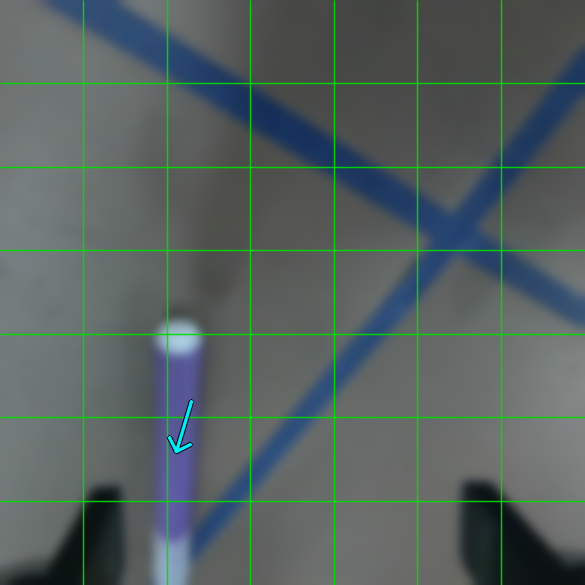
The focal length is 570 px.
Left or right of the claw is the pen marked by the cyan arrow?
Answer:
left
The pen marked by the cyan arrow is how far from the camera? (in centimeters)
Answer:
20.7 cm
